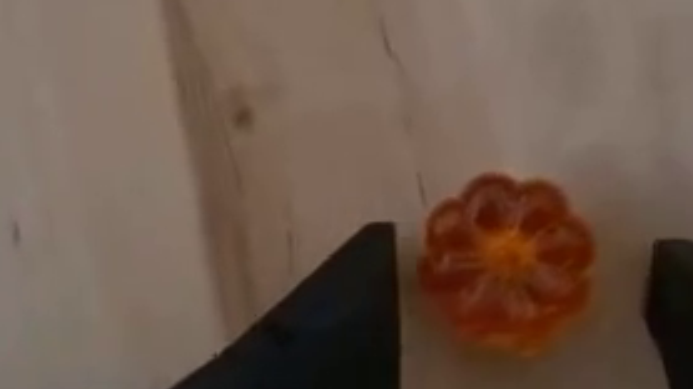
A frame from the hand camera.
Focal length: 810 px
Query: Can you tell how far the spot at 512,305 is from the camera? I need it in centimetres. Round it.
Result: 10
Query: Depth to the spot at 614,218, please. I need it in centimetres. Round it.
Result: 11
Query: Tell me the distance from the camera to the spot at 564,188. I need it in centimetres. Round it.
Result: 11
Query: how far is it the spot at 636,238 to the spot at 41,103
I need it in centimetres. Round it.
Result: 9
